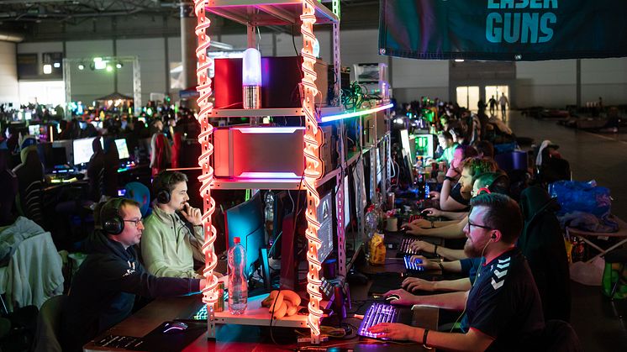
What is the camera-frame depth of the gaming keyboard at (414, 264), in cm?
406.8
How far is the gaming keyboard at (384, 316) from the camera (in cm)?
307.6
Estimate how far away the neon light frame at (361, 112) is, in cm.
340.4
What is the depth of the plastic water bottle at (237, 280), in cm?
283.0
